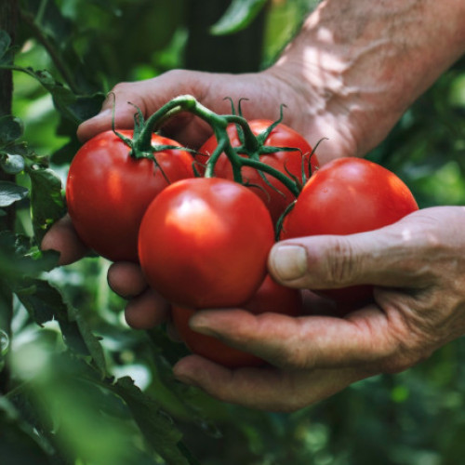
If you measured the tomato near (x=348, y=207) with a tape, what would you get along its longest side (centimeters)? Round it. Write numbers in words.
seven centimetres
